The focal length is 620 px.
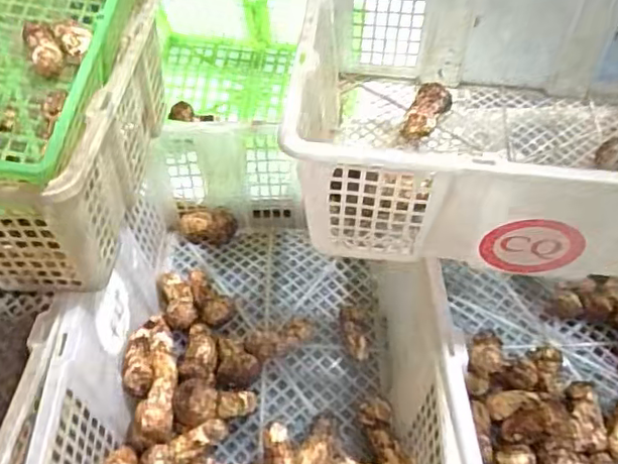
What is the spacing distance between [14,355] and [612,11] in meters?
0.808

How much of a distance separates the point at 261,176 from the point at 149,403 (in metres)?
0.342

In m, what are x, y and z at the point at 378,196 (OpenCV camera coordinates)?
(0.058, -0.030, 0.517)

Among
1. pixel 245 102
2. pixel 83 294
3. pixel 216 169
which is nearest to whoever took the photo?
pixel 83 294

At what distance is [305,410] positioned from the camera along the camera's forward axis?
0.675 m

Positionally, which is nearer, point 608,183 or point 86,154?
point 608,183

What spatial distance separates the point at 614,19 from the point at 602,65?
59mm

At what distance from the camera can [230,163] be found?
0.814 meters

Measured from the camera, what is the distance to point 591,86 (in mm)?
770

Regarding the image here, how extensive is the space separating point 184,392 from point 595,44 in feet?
2.009

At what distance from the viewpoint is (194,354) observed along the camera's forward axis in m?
0.690

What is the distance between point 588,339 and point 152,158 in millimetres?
576

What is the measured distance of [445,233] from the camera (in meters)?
0.562

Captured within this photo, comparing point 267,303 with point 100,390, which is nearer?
point 100,390

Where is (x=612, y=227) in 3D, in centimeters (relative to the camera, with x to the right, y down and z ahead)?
(24.8, -0.4, 50.3)

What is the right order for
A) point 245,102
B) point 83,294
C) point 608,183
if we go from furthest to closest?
point 245,102, point 83,294, point 608,183

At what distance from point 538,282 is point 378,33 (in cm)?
37.5

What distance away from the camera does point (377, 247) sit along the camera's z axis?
0.600 m

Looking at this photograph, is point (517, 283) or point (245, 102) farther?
point (245, 102)

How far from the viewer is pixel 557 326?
0.742 m

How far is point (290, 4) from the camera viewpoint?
0.879 m

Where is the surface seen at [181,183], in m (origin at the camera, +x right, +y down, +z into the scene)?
(-0.172, -0.066, 0.834)

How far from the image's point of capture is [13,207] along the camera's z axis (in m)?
0.499
